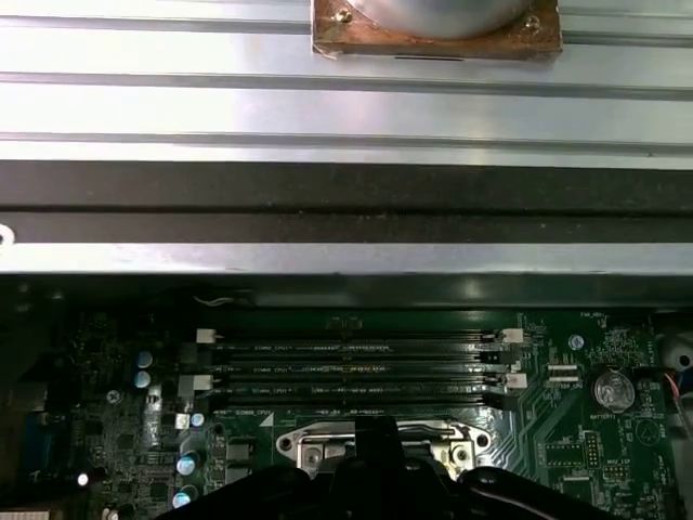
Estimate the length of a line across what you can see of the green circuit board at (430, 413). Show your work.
Physical span ≈ 28.9 cm
Edge pixels: (74, 413), (664, 414)
Span in the image = sqrt((664 - 74)^2 + (414 - 413)^2) = 590 px
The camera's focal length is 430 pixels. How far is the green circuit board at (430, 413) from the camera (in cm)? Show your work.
Depth = focal length * physical span / span in the image = 430 * 28.9 / 590 = 21.1 cm
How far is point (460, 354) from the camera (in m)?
0.212
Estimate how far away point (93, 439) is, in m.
0.199
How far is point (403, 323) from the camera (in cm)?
21.5
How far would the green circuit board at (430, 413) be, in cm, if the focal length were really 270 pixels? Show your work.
Depth = focal length * physical span / span in the image = 270 * 28.9 / 590 = 13.2 cm
